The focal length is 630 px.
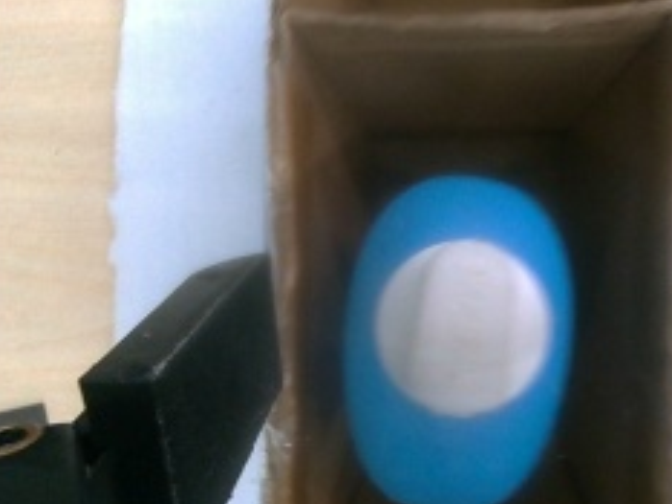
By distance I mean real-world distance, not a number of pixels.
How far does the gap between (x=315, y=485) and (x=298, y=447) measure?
0.03 metres

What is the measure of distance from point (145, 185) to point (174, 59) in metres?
0.07

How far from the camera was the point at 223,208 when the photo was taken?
1.075ft

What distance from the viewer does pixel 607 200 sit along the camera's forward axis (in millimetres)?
190

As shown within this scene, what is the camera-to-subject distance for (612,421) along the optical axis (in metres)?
0.17

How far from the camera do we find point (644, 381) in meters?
0.15

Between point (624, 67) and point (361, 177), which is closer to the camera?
point (624, 67)

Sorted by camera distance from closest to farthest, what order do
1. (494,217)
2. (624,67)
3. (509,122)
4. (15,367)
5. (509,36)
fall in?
(494,217) → (509,36) → (624,67) → (509,122) → (15,367)

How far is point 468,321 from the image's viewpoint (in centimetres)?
11.0

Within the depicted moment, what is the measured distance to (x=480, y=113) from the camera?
23.6 cm

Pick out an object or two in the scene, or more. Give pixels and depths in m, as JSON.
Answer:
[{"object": "bottle", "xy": [460, 344], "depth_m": 0.111}]

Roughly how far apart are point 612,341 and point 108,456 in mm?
150

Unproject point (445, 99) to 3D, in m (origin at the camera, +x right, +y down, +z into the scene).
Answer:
(0.038, -0.052, 0.213)

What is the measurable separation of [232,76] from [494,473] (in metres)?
0.25

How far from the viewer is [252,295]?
0.09 m

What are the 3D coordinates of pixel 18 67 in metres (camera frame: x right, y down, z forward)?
(-0.165, -0.098, 0.367)

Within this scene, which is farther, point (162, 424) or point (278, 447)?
point (278, 447)

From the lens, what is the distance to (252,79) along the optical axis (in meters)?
0.33
